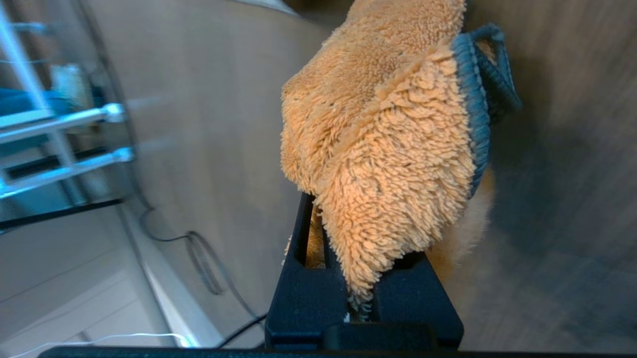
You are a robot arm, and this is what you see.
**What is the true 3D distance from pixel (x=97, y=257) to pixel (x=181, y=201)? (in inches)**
Best guess: 57.2 inches.

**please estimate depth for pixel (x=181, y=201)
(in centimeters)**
Looks like 79.1 centimeters.

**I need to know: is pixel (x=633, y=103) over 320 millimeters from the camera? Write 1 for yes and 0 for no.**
0

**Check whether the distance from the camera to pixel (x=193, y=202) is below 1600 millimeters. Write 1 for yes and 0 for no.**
1

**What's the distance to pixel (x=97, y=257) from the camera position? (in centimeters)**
It's 182.5 centimeters away.

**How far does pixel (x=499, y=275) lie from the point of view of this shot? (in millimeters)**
Close to 240 millimeters.

